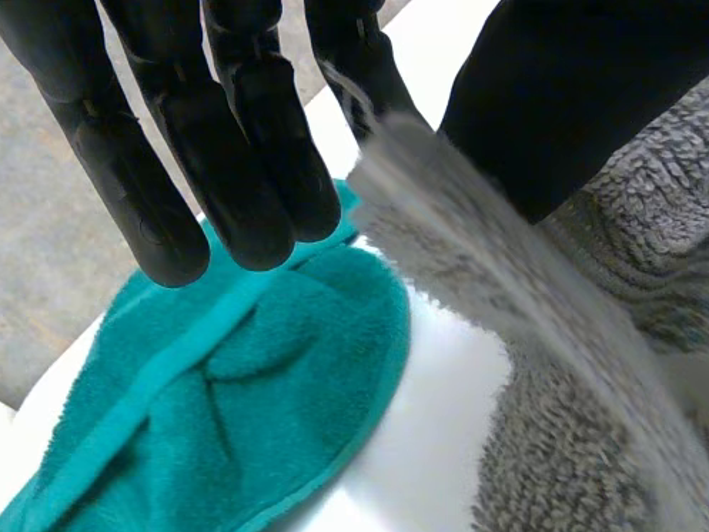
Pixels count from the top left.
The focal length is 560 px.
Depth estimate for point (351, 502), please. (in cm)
Estimated at 19.8 cm.
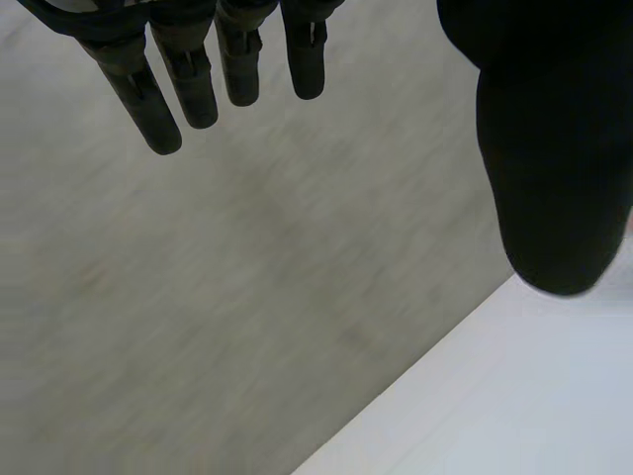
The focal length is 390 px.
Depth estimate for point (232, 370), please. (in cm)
Estimated at 58.7 cm.
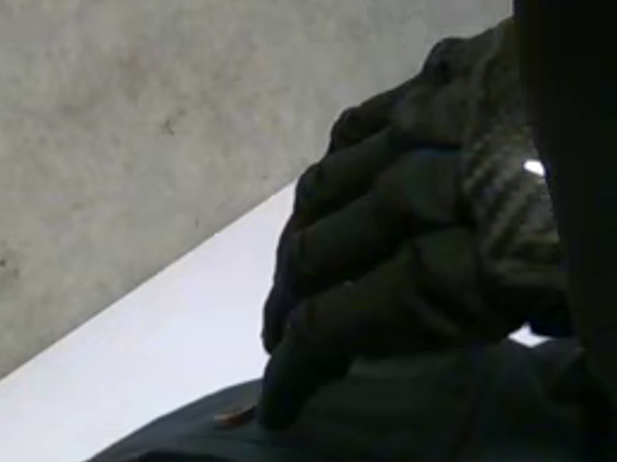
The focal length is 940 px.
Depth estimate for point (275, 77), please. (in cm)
Estimated at 90.9 cm.
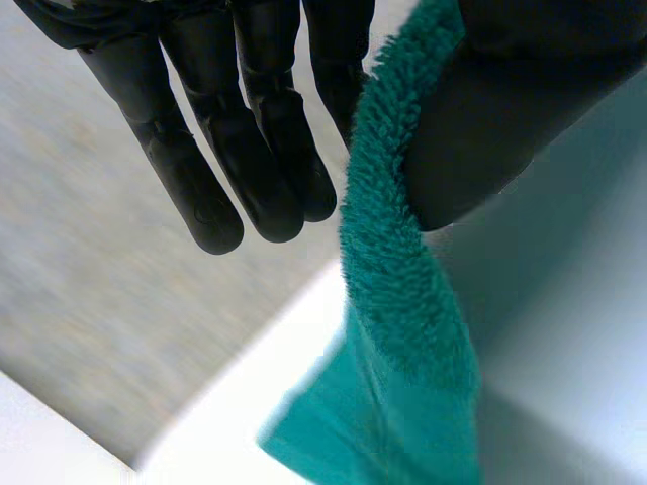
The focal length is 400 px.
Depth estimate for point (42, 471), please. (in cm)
Estimated at 48.7 cm.
